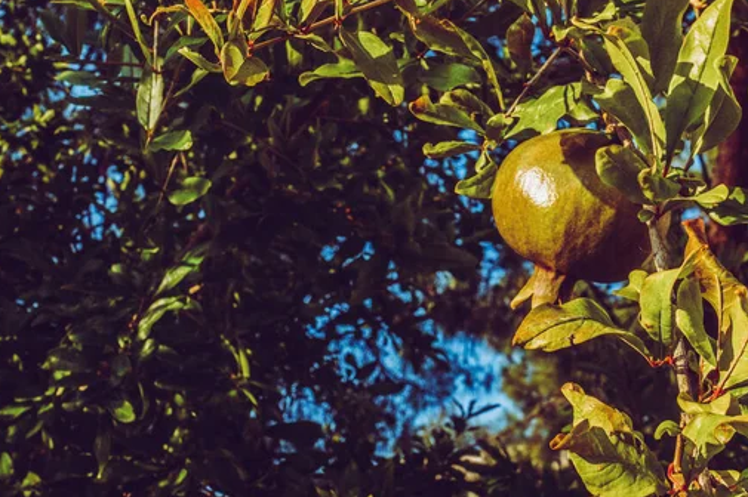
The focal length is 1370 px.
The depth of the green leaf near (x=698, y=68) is 23.8 inches.
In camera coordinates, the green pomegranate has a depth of 25.1 inches.
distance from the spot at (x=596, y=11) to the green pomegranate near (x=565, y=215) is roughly 4.6 inches
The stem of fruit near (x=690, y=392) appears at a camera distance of 24.1 inches.
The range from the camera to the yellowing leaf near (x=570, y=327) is 24.2 inches.
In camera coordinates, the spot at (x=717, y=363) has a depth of 23.2 inches.
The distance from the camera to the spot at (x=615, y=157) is 23.8 inches.
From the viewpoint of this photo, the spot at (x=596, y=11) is 27.1 inches away.
